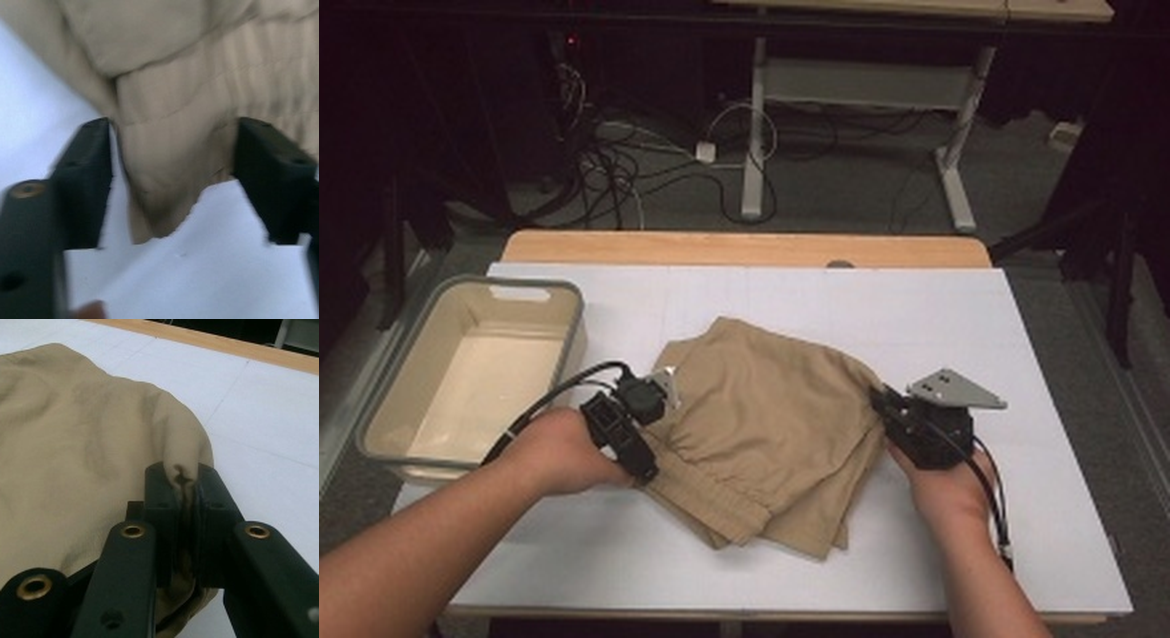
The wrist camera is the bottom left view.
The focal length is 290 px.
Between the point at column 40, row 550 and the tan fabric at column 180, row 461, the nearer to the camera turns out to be the tan fabric at column 180, row 461.
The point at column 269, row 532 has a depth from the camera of 0.071 m.
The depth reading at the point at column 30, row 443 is 0.207 m.
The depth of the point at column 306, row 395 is 0.282 m.
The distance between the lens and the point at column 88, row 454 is 0.195 m.
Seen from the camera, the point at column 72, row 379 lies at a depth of 0.247 m.
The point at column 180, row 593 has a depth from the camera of 0.091 m.
